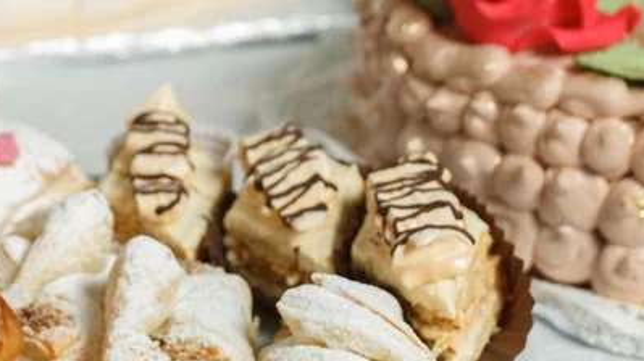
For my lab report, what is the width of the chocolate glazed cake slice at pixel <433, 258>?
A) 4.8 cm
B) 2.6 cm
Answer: A
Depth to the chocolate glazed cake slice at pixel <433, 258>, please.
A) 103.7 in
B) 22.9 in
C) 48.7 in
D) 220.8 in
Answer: B
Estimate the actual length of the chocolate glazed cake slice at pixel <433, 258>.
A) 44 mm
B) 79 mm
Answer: B
